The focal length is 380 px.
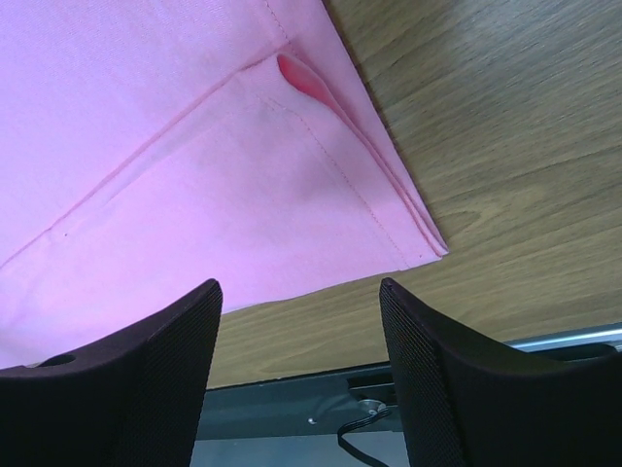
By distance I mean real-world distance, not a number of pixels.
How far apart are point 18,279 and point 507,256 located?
355 mm

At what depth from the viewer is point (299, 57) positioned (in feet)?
0.469

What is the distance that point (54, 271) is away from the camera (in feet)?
0.931

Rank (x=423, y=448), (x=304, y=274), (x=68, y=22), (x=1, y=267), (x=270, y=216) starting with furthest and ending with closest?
(x=1, y=267)
(x=304, y=274)
(x=270, y=216)
(x=68, y=22)
(x=423, y=448)

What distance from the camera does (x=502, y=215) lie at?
0.588 feet

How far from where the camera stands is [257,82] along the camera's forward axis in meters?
0.152

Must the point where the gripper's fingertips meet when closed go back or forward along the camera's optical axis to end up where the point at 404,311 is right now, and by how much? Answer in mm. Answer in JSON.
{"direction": "back", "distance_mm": 41}

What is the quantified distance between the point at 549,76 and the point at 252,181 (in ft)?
0.429

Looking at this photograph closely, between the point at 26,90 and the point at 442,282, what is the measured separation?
9.15 inches

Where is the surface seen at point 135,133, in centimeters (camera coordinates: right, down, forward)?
(-8.5, -4.9, 18.2)

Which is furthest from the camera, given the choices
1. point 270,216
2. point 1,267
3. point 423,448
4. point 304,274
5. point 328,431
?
point 328,431

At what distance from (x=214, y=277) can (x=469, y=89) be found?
18.8 centimetres

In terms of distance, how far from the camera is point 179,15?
0.139 meters

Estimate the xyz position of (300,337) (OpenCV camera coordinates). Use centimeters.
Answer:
(-1.0, 7.8, 29.5)

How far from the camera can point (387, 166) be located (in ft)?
0.559

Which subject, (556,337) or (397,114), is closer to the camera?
(397,114)

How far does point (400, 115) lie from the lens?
153 mm

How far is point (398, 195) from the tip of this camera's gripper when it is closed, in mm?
68

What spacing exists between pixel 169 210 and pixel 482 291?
0.608 ft

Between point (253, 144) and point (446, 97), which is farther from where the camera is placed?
point (253, 144)

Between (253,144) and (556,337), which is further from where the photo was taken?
(556,337)

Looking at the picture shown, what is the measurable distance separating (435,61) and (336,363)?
0.811 feet

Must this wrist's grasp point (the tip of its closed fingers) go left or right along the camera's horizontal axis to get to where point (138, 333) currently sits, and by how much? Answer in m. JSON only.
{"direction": "left", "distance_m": 0.037}

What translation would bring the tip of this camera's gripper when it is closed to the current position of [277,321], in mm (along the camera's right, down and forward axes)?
(-21, 44, 135)

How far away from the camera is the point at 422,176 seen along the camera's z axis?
172 mm

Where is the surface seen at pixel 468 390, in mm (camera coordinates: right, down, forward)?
(26, 26, 63)

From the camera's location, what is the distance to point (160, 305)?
293mm
